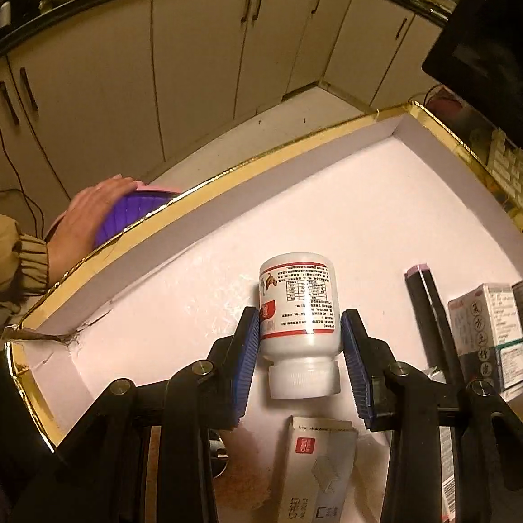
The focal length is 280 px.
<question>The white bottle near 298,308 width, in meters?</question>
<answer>About 0.033 meters.</answer>
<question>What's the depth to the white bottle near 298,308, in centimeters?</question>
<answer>Roughly 10.9 centimeters from the viewpoint.</answer>
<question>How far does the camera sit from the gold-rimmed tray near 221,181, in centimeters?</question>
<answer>That's 11.9 centimeters.</answer>
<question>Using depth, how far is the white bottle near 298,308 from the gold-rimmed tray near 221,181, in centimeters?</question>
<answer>approx 6.5 centimeters</answer>
